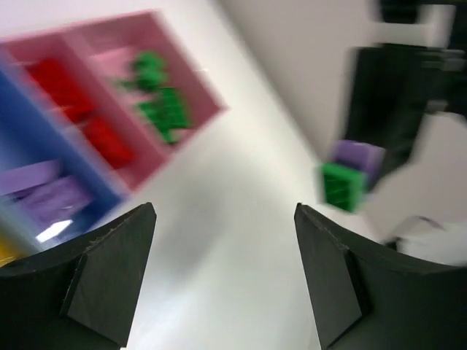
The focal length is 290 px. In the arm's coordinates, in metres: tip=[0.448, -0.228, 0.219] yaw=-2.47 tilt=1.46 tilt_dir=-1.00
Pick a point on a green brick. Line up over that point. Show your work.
Green brick: pixel (344, 182)
Going straight down, the gripper lands at: (84, 275)
Offset right in the picture ≈ 0.106 m
Offset up in the picture ≈ 0.048 m
Picture right, in the arm's axes = (cos(yaw), sin(yaw)) = (cos(-2.47), sin(-2.47)) = (-0.783, -0.622)
Picture up, in the arm's axes = (-sin(yaw), cos(yaw)) = (0.622, -0.783)
Move = offset right · picture right + offset up · picture up = 0.106 · (-0.783, -0.622) + 0.048 · (0.622, -0.783) = (-0.053, -0.104) m
New position = tip + move = (0.448, -0.228) + (-0.053, -0.104) = (0.395, -0.332) m
Distance to move = √((-0.053)² + (-0.104)²) = 0.117 m
Lined up to begin with (within 0.02 m)? 0.117 ≥ 0.02, so no
